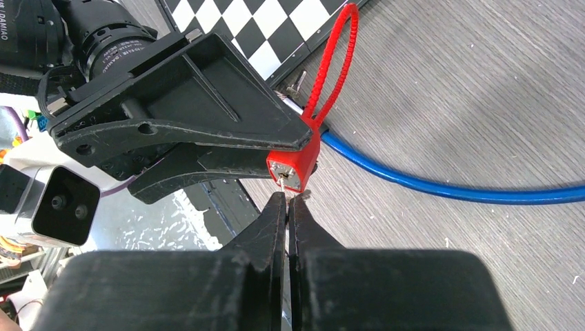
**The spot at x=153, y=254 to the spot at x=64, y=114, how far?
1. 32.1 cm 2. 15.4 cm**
2. 15.4 cm

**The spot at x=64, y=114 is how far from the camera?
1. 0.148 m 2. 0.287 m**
1. 0.148 m

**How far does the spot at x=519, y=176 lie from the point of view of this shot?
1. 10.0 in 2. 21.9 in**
1. 10.0 in

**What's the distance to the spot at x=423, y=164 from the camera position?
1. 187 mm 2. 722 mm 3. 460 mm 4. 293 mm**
4. 293 mm

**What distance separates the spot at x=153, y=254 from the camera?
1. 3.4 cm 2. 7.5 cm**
1. 3.4 cm

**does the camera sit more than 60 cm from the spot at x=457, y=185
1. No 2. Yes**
1. No

